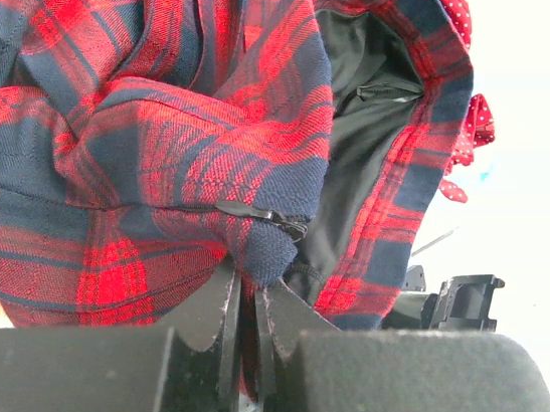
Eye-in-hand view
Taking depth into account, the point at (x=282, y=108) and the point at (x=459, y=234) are 61.9 centimeters apart.
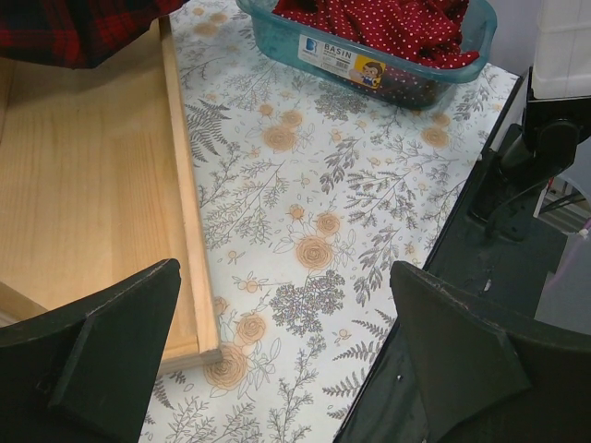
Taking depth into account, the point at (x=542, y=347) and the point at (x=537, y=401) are 1.0 centimeters apart.
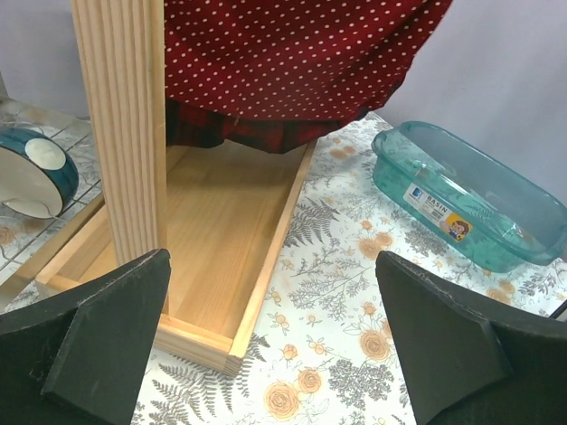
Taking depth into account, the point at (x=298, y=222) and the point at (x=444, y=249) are 26.7 centimeters apart.
